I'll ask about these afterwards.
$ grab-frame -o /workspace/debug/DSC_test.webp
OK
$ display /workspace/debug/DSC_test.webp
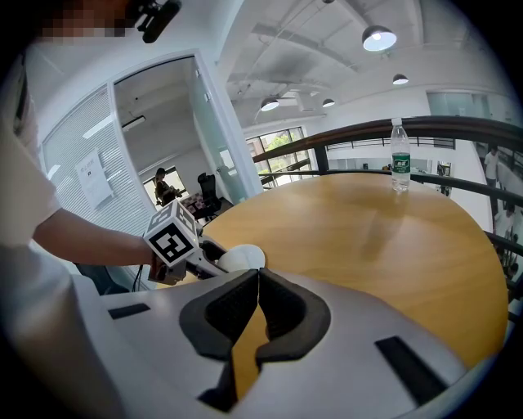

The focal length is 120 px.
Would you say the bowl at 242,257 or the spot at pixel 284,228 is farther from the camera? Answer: The spot at pixel 284,228.
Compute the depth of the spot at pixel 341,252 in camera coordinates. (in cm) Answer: 21.6 centimetres.
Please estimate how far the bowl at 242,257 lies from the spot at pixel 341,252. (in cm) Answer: 22.0 centimetres.
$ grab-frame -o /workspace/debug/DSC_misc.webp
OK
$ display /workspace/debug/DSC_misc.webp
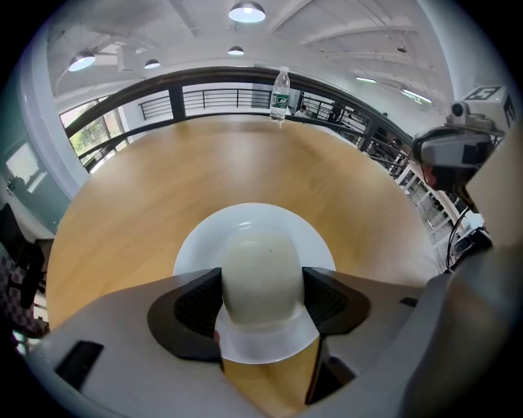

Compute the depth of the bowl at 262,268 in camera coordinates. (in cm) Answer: 7.0 centimetres.
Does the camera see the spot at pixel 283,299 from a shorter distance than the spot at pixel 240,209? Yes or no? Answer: Yes.
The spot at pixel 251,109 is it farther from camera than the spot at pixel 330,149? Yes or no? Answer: Yes.
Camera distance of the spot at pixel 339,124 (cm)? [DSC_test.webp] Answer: 459.0 centimetres.
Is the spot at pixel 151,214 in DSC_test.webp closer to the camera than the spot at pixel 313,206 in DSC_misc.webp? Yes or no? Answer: No.
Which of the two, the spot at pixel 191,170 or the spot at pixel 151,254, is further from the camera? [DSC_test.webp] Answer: The spot at pixel 191,170.
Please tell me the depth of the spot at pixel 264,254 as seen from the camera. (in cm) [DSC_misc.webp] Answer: 7.8 centimetres.
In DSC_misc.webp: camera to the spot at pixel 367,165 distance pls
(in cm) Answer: 31.4 centimetres.
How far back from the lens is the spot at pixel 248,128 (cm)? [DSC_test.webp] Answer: 386.0 centimetres.
